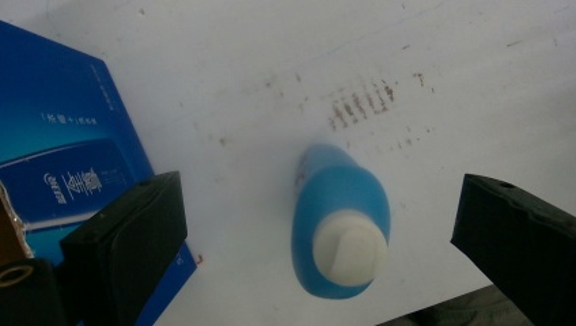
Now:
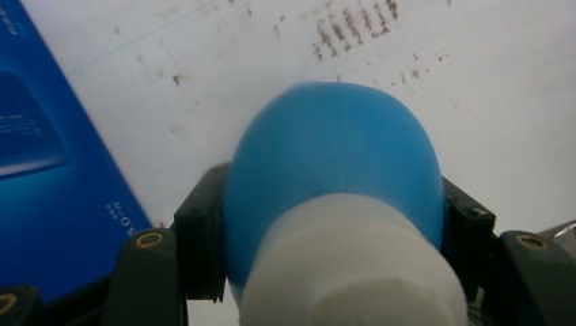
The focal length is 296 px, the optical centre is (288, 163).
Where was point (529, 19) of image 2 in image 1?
[494, 103]
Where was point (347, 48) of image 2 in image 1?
[355, 121]
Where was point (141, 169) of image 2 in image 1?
[189, 210]
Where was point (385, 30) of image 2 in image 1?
[384, 109]
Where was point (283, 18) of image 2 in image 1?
[306, 98]
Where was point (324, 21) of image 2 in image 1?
[337, 101]
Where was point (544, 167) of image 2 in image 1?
hidden
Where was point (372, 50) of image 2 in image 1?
[375, 124]
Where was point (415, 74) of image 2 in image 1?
[408, 142]
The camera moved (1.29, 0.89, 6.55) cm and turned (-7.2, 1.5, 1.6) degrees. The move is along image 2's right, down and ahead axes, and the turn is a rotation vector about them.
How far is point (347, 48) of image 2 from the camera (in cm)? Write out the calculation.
In image 1: (355, 121)
Lens distortion: small
With the camera's turn undone = (355, 121) rotated by (7.2, -1.5, -1.6) degrees = (347, 81)
Parallax in y = 81 − 48 = 33 px
Pixels from centre = 81 − 163 = -82 px
Depth = (focal length × move down − pixels from centre × move ahead) ÷ parallax = (296 × 0.89 − (-82) × 6.55) ÷ 33 = (263.44 − (-537.1)) ÷ 33 = 800.54 ÷ 33 = 24.3 cm
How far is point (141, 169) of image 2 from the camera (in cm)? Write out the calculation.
In image 1: (189, 210)
Lens distortion: small
With the camera's turn undone = (189, 210) rotated by (7.2, -1.5, -1.6) degrees = (182, 176)
Parallax in x = 182 − 141 = 41 px
Pixels from centre = 182 − 288 = -106 px
Depth = (focal length × move right − pixels from centre × move ahead) ÷ parallax = (296 × 1.29 − (-106) × 6.55) ÷ 41 = (381.84 − (-694.3)) ÷ 41 = 1076.14 ÷ 41 = 26.2 cm
